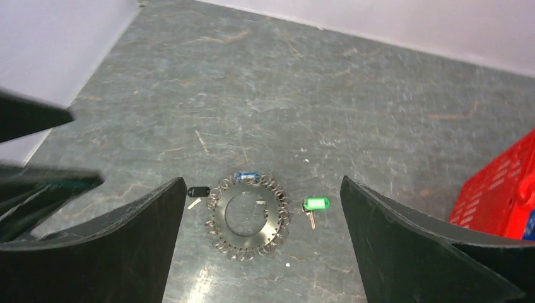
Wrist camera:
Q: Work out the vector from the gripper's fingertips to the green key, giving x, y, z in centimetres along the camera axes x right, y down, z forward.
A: (10.1, 8.0, 36.8)
